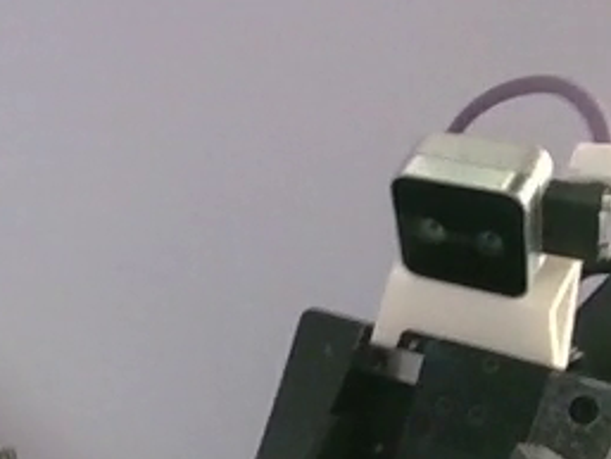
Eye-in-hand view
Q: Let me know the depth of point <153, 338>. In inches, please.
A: 32 in
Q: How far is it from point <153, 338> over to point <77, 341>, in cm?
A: 7 cm
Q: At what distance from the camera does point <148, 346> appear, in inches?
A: 32 in
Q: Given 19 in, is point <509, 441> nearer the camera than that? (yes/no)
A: Yes
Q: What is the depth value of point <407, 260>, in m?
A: 0.29 m
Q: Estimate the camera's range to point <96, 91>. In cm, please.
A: 78 cm
